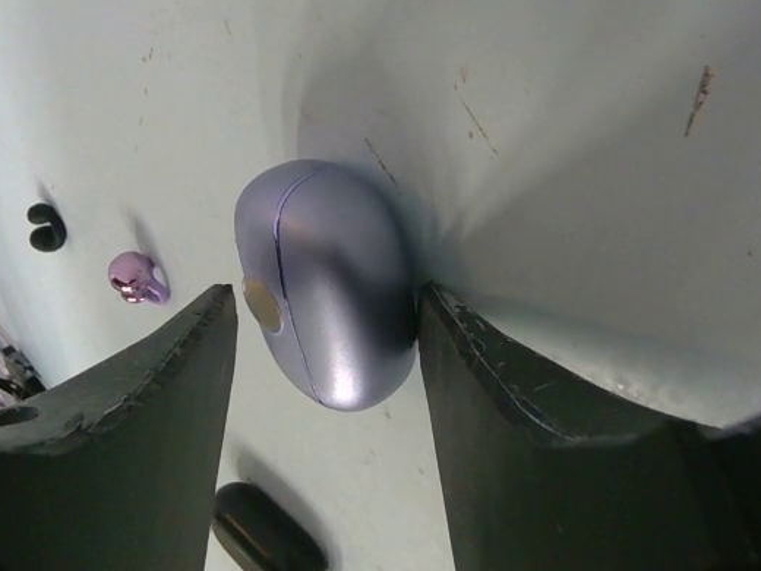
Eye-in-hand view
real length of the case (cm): 6.0
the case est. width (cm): 4.1
